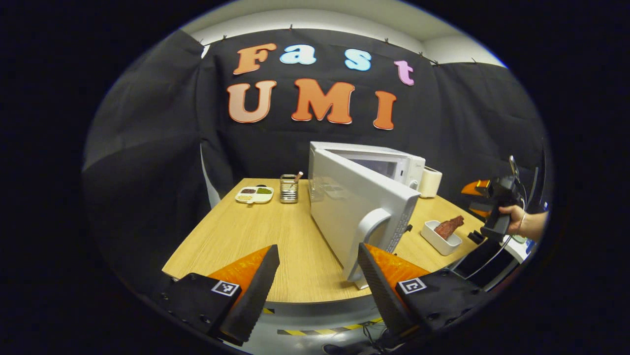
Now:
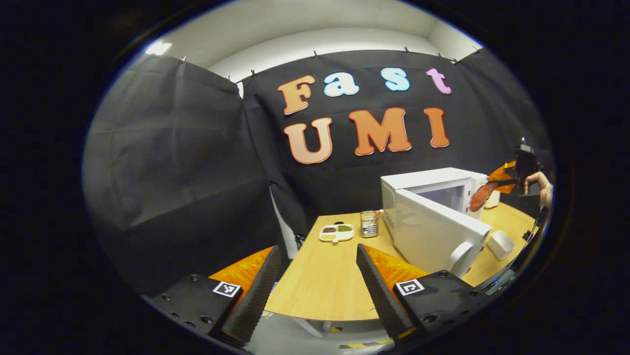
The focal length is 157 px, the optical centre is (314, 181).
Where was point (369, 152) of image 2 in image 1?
[306, 119]
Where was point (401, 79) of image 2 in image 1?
[364, 61]
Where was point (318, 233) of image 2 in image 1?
[236, 193]
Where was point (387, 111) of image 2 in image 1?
[336, 84]
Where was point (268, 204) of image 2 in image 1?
[196, 162]
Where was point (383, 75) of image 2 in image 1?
[346, 54]
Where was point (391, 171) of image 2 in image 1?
[323, 139]
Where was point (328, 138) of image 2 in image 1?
[268, 99]
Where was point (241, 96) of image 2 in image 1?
[202, 57]
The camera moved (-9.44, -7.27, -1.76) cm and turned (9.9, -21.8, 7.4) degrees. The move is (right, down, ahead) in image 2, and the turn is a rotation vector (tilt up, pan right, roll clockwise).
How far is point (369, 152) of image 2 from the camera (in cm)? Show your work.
In image 1: (306, 119)
Lens distortion: too large to triangulate
Depth by eye ~ 91.7 cm
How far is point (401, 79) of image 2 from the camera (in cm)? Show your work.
In image 1: (364, 61)
Lens distortion: too large to triangulate
Depth by eye ~ 75.6 cm
